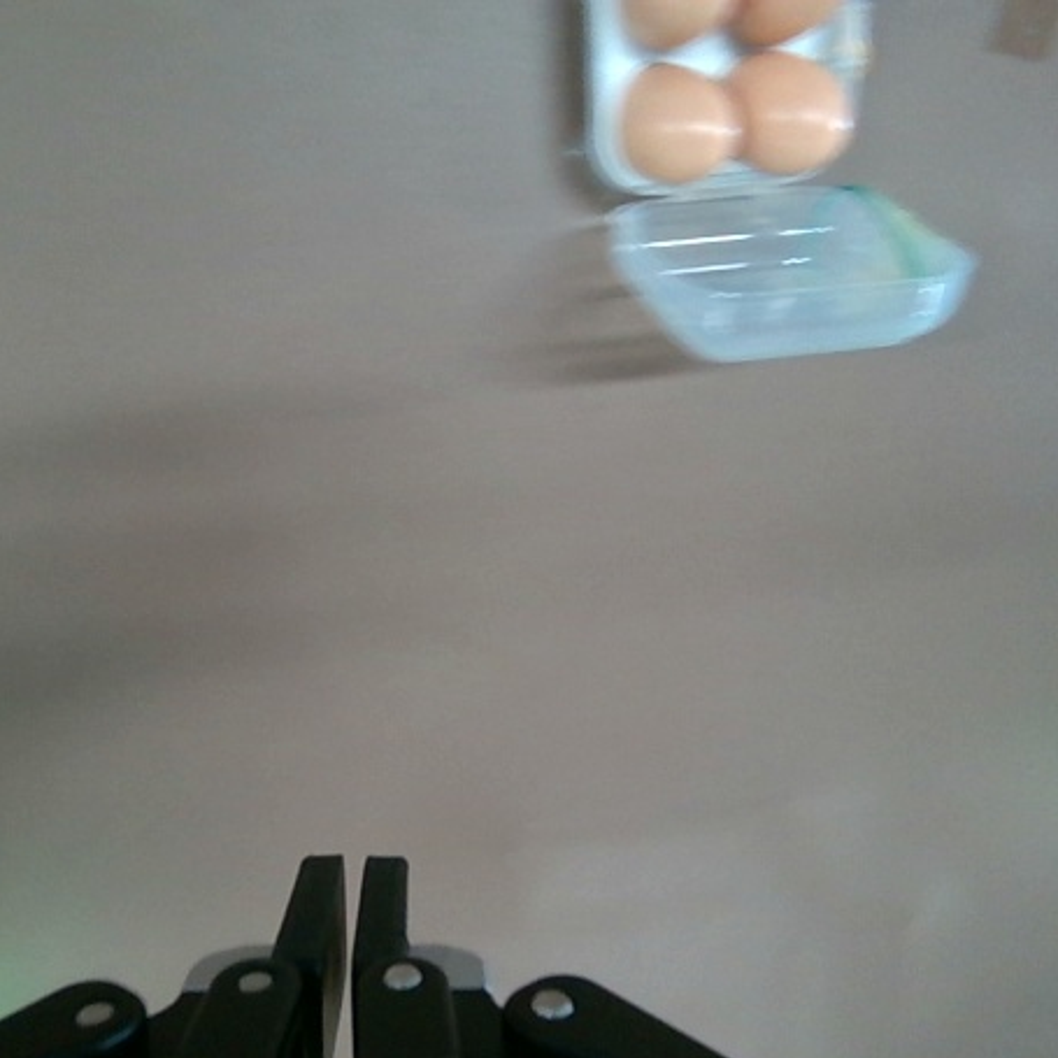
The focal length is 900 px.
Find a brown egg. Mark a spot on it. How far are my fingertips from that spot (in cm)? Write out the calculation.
Where the fingertips would meet: at (357, 908), depth ≈ 16.4 cm
Brown egg: at (787, 94), depth ≈ 34.3 cm
Forward = object depth − fingertip depth = 34.3 − 16.4 = 17.9 cm
Right of the fingertips ≈ 15.4 cm
Down from the fingertips ≈ -24.4 cm
Total distance = √(forward² + right² + down²) = √(17.9² + 15.4² + (-24.4)²) = 34.0 cm
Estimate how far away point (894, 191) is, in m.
0.404
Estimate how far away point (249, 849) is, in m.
0.503
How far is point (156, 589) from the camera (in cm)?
43.7
